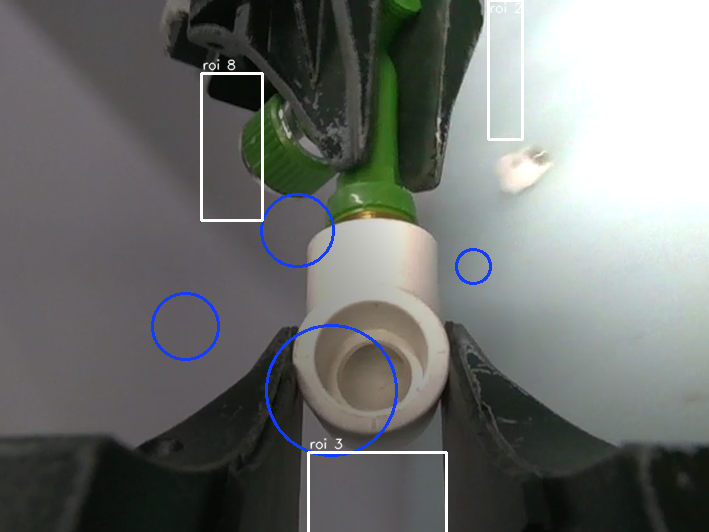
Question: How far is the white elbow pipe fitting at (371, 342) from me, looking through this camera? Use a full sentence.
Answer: Relative to the camera, the white elbow pipe fitting at (371, 342) sits at a depth of 134 millimetres.

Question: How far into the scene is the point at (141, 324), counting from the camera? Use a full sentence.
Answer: The image puts the point at (141, 324) at a depth of 681 millimetres.

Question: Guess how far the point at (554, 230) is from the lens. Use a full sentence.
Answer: Along the camera's viewing axis, the point at (554, 230) is 605 millimetres out.

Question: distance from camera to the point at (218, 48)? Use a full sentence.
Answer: In this image, the depth of the point at (218, 48) is roughly 228 millimetres.

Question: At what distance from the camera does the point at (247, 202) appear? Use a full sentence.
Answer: The estimated depth of the point at (247, 202) from the camera is 749 millimetres.

